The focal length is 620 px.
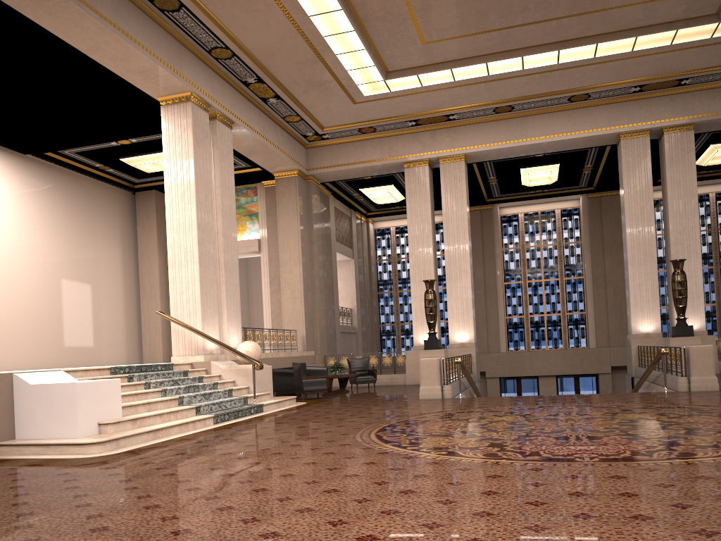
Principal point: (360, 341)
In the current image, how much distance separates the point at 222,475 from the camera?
5332mm

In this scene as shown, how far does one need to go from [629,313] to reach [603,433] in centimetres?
1094

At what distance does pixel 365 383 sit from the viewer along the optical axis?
54.6 feet

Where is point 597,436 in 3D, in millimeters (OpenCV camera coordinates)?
(2480, 990, 6492)

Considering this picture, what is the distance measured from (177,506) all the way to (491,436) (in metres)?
3.75

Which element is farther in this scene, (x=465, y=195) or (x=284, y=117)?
(x=465, y=195)

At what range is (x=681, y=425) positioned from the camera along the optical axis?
22.9 ft

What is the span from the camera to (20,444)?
23.7ft

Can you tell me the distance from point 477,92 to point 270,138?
5349mm

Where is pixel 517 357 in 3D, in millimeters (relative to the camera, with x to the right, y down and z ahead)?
(5865, 587, 23119)

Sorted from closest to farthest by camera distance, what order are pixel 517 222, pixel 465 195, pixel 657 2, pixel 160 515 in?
pixel 160 515
pixel 657 2
pixel 465 195
pixel 517 222

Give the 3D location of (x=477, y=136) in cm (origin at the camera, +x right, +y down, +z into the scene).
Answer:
(323, -565, 1708)

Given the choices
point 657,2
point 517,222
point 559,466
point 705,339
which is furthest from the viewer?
point 517,222

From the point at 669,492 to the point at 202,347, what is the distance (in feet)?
32.3

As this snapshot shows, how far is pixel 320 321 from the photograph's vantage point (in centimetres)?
1872

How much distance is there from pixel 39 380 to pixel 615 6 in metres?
12.1

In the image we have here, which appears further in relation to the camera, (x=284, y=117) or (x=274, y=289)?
(x=274, y=289)

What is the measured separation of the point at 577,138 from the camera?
16433mm

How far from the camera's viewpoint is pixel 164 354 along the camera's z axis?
19275 millimetres

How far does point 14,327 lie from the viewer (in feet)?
48.9

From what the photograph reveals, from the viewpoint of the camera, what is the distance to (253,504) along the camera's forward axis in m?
4.23

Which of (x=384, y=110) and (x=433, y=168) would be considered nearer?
(x=384, y=110)

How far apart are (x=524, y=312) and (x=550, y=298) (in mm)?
1076
